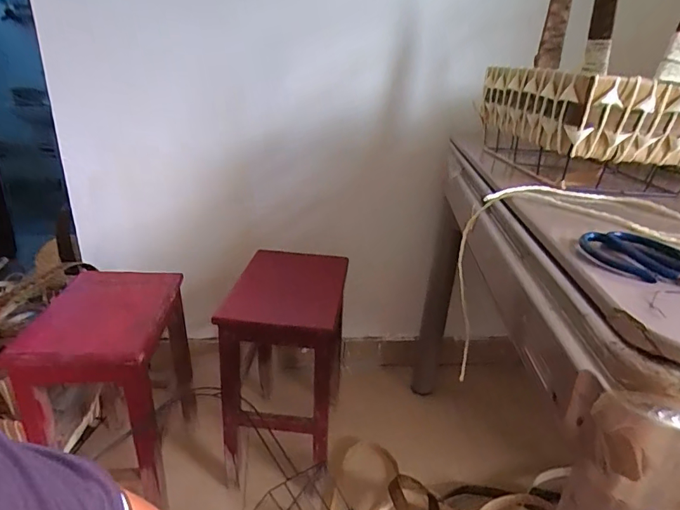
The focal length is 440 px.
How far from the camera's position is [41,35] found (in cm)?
107.7

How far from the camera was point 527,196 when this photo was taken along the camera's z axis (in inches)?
22.69

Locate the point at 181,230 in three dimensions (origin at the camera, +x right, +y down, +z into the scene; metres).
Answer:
(-0.496, -0.076, 1.382)

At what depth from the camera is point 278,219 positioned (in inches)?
50.91

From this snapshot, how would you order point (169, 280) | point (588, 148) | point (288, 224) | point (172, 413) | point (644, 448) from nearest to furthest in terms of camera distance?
point (644, 448), point (588, 148), point (169, 280), point (172, 413), point (288, 224)

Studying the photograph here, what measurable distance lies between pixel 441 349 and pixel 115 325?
958 mm

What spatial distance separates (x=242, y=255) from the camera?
1.41m

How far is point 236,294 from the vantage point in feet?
3.42

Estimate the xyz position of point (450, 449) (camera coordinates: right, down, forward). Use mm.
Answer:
(320, 565, 1287)

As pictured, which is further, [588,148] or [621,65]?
[621,65]

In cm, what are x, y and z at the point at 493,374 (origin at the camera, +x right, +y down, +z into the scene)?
(45.9, 35.6, 131.9)

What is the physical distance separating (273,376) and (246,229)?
441 mm

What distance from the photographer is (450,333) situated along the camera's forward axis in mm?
1406

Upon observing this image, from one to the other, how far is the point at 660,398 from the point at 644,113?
42.3cm

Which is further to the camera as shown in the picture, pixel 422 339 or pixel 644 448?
pixel 422 339

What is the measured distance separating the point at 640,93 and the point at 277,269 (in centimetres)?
77.8

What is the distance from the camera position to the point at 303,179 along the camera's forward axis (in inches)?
47.26

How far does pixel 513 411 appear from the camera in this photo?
1.25 metres

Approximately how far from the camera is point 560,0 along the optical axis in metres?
0.84

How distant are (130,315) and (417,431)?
0.92 m

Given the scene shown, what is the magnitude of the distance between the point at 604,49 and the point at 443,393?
991 millimetres

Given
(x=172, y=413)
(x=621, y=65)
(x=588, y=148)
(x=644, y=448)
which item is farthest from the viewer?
(x=172, y=413)

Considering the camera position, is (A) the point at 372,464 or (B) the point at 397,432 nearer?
(A) the point at 372,464
